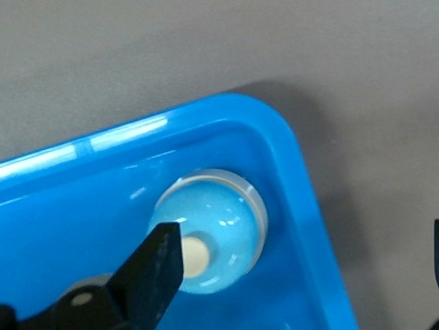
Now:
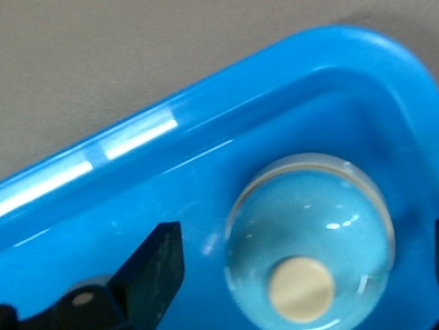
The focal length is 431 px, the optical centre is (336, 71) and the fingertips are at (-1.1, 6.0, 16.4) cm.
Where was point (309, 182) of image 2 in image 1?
[213, 191]
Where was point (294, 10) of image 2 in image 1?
[223, 71]
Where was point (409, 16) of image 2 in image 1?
[301, 87]
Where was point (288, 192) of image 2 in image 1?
[199, 195]
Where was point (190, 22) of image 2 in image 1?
[154, 67]
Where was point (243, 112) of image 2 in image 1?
[182, 136]
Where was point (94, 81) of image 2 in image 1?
[79, 97]
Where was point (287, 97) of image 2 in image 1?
[209, 131]
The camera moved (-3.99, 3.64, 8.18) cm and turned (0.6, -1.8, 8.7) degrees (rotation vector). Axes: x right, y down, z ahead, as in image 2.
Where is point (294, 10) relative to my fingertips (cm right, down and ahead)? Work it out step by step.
Match in image 1: (223, 71)
Lens distortion: small
Corrected for the turn = (223, 71) rotated by (-0.6, 1.8, -8.7) degrees = (239, 91)
Shift in y = 91 - 10 = 81 px
Pixels from centre = 91 - 71 = 20 px
Depth = (focal length × move down - pixels from centre × move ahead) / shift = (431 × 3.64 - 20 × 8.18) / 81 = (1568.84 - 163.6) / 81 = 1405.24 / 81 = 17.3 cm
Right of the camera = (x - centre x) × depth / focal length = (294 - 336) × 17.3 / 431 = -1.7 cm
Down from the camera = (y - centre y) × depth / focal length = (10 - 71) × 17.3 / 431 = -2.4 cm
Offset = (right, down, depth) - fingertips = (-1.7, -2.4, 17.3) - (-1.1, 6.0, 16.4) = (-0.6, -8.4, 0.9) cm
Between the fingers? no
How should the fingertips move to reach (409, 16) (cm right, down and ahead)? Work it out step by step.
Match in image 1: (301, 87)
Lens distortion: small
Corrected for the turn = (301, 87) rotated by (-0.6, 1.8, -8.7) degrees = (318, 96)
Shift in x = 318 - 409 = -91 px
Pixels from centre = 318 - 336 = -18 px
Depth = (focal length × move right - pixels from centre × move ahead) / shift = (431 × (-3.99) - (-18) × 8.18) / (-91) = (-1719.69 - (-147.24)) / (-91) = -1572.45 / (-91) = 17.3 cm
Right of the camera = (x - centre x) × depth / focal length = (409 - 336) × 17.3 / 431 = 2.9 cm
Down from the camera = (y - centre y) × depth / focal length = (16 - 71) × 17.3 / 431 = -2.2 cm
Offset = (right, down, depth) - fingertips = (2.9, -2.2, 17.3) - (-1.1, 6.0, 16.4) = (4.0, -8.2, 0.9) cm
Between the fingers? no
